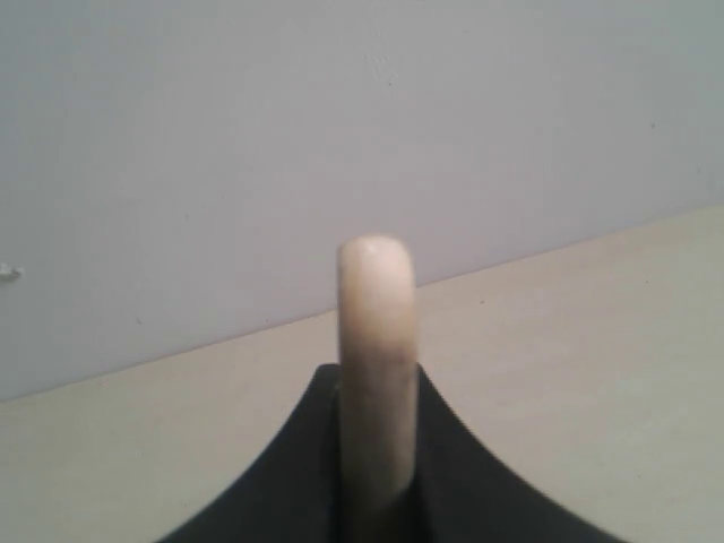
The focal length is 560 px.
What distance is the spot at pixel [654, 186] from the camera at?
0.442 metres
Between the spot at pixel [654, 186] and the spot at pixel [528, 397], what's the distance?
0.217 metres
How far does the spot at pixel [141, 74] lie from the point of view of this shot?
0.411 metres
